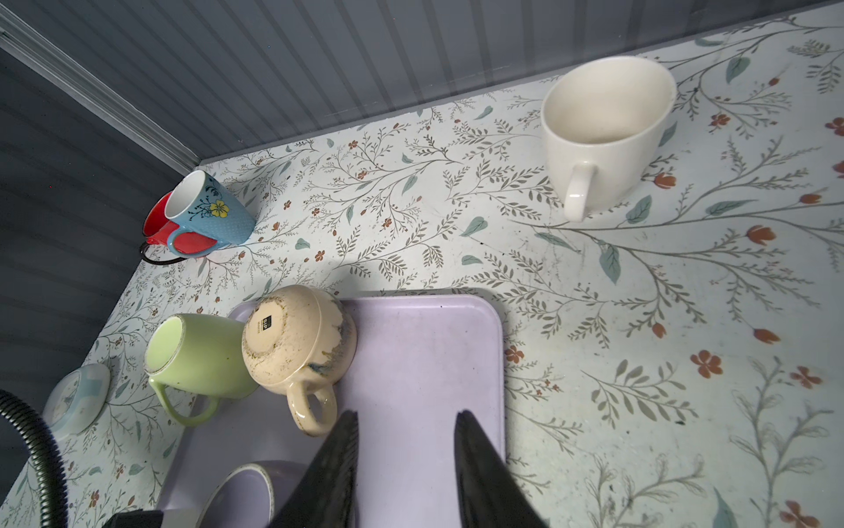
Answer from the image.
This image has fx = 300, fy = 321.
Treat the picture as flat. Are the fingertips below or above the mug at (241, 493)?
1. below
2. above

2

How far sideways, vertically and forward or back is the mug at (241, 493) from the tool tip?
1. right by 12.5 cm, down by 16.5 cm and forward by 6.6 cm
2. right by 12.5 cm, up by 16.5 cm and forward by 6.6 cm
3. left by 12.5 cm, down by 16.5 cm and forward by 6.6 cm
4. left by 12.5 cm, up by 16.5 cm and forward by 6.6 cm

3

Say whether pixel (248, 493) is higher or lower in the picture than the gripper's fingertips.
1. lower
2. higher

1

